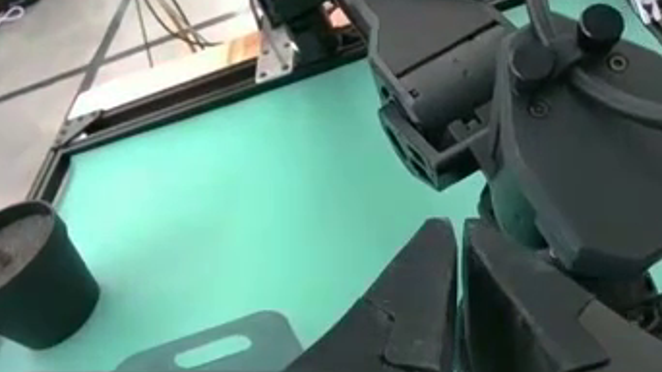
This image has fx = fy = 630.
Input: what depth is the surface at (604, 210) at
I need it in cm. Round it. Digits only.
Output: 16
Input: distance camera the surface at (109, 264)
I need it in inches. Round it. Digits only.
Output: 27
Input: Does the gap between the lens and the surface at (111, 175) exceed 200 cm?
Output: no
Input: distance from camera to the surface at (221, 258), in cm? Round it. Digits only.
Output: 63
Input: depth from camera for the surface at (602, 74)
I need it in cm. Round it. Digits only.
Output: 17
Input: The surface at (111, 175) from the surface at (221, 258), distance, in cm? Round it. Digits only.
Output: 26
